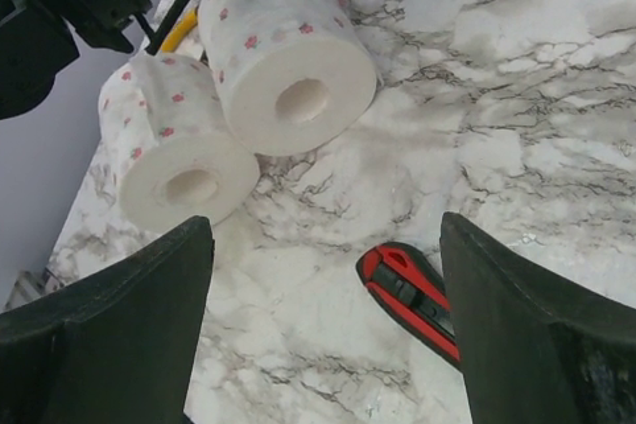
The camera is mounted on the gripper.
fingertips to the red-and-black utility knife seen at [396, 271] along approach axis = 6.8cm
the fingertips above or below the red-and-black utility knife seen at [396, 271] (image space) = above
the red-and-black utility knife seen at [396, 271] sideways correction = right by 3.7cm
